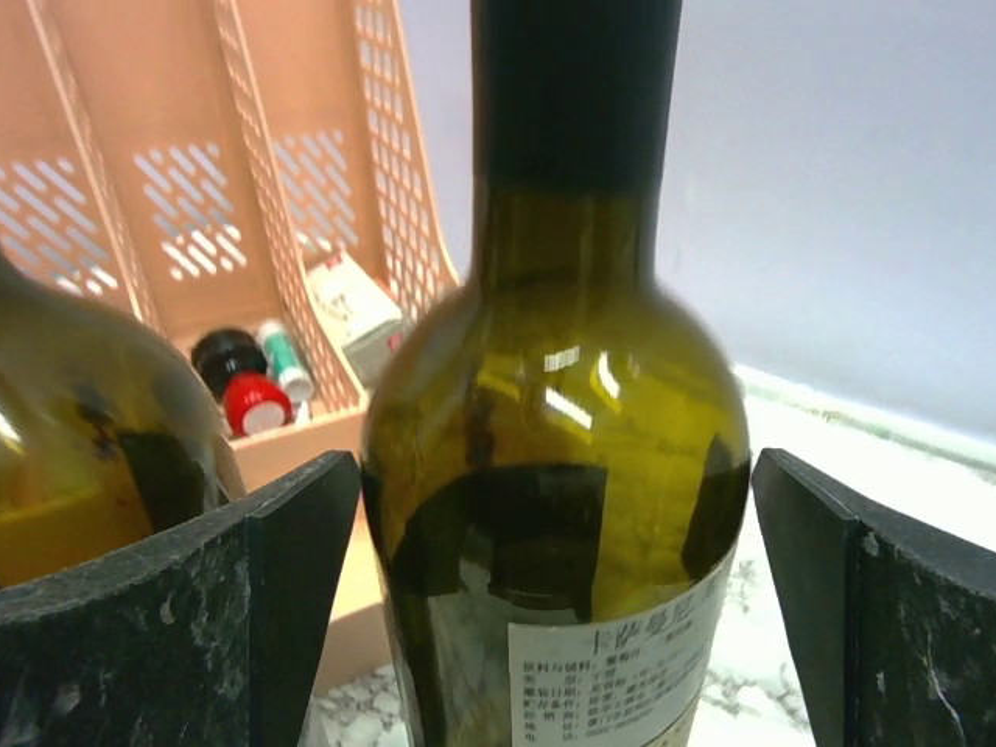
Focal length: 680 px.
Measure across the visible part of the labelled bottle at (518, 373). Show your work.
Physical size ≈ 5.9 cm
Edge pixels: (385, 373), (730, 373)
Apparent size = 730 - 385 = 345 px
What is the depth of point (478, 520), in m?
0.103
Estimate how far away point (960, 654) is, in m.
0.071
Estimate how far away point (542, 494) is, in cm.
10.0
